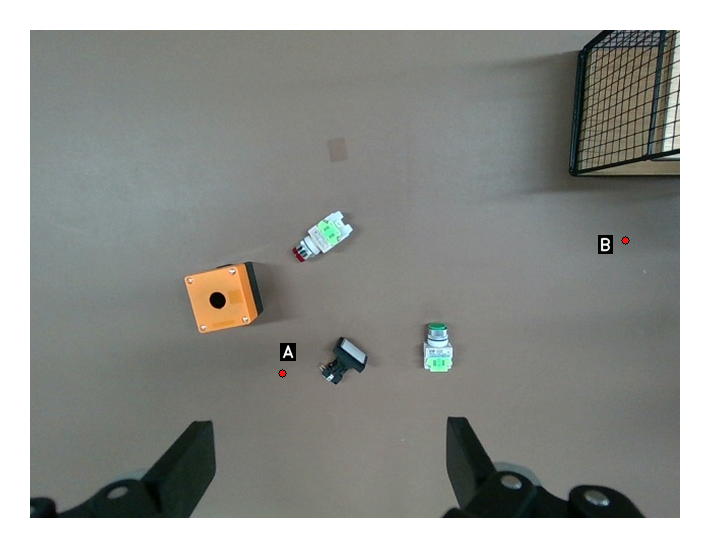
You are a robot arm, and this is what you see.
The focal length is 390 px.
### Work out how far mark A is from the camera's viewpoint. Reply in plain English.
The image puts mark A at a depth of 58.5 cm.

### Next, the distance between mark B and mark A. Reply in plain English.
The real-world distance between mark B and mark A is approximately 52.1 cm.

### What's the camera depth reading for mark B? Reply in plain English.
From the look of it, mark B is 53.8 cm from the camera.

